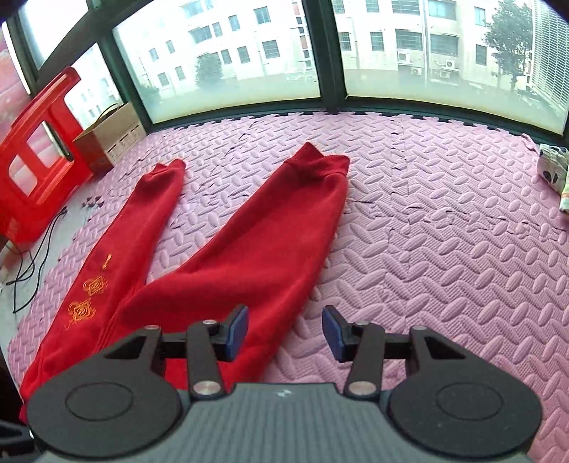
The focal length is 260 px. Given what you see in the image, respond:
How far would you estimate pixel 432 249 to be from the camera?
24.0 centimetres

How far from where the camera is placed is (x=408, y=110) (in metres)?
0.453

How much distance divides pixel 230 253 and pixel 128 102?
0.717 metres

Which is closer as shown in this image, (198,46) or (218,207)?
(218,207)

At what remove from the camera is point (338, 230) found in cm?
28.5

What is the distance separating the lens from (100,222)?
17.00 inches

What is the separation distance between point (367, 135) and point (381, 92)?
0.173 meters

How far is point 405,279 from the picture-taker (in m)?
0.227

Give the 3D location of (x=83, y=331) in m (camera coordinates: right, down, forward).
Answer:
(-0.246, 0.104, 0.243)

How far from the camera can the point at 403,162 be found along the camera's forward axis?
34.4 centimetres

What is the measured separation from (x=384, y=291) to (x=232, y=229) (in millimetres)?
175

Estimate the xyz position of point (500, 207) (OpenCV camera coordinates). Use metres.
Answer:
(0.274, -0.049, 0.250)

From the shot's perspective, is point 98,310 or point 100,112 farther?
point 100,112

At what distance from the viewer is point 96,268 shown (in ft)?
1.060

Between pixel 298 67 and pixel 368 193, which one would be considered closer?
pixel 368 193

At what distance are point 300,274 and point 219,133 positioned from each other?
0.434m

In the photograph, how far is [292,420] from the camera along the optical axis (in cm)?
4.6

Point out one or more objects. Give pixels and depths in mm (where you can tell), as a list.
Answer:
- windows [427, 46]
- red plastic stool [36, 150]
- cardboard box [110, 139]: 591 mm
